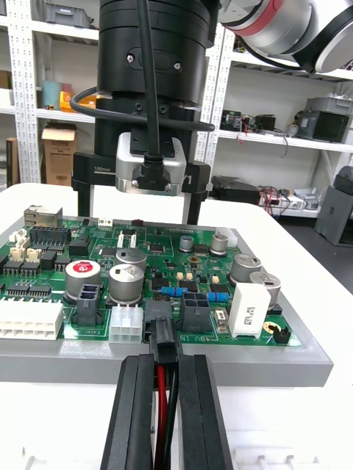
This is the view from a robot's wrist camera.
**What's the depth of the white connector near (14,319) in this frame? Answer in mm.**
122 mm

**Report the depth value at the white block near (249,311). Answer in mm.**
138 mm

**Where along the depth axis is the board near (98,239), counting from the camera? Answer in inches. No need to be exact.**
9 in

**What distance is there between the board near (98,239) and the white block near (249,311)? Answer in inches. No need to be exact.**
5 in

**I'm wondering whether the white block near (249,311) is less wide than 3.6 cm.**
yes

